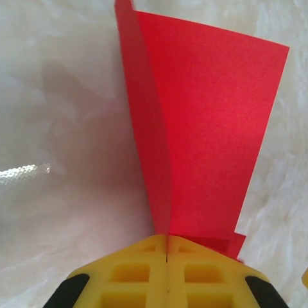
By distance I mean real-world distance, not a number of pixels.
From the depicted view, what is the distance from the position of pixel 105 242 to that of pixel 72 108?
7.0 centimetres

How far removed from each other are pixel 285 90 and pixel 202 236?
0.674 feet

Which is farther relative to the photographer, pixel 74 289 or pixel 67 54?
pixel 67 54

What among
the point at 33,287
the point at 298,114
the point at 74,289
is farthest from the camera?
the point at 298,114

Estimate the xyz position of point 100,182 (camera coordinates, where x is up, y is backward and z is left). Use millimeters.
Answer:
(-15, -132, 28)

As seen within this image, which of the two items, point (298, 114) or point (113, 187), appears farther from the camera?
point (298, 114)

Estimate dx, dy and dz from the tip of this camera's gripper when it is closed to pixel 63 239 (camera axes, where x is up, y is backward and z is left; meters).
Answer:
(-0.006, -0.027, 0.048)

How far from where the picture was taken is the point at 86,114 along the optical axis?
0.420 feet

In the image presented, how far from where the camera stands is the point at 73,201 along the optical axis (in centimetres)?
12.4

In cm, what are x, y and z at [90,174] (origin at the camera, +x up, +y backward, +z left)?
(-1.1, -12.9, 3.2)

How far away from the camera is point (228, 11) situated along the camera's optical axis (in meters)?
0.198

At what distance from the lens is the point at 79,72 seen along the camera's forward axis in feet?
0.412

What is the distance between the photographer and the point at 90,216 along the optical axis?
0.129 metres

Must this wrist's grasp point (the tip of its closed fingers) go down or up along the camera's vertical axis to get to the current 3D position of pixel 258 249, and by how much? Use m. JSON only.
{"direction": "down", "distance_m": 0.052}

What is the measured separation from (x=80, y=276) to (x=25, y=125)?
75 mm

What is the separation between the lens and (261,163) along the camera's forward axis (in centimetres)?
22.7

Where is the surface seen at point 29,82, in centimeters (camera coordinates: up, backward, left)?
(3.1, -11.2, 5.4)

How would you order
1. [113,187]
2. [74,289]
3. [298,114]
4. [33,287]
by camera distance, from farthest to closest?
[298,114]
[113,187]
[33,287]
[74,289]

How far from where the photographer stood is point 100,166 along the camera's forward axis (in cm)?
13.3

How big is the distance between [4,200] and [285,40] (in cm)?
28.7

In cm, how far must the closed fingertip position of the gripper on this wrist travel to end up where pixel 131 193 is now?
5.5

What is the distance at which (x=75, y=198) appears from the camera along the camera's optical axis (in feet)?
0.409

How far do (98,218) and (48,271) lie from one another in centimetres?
3.2

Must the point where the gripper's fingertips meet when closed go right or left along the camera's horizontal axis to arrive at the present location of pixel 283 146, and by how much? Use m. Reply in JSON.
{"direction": "right", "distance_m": 0.128}

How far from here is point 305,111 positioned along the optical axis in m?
0.287

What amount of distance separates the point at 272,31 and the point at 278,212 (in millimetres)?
179

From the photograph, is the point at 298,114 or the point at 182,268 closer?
the point at 182,268
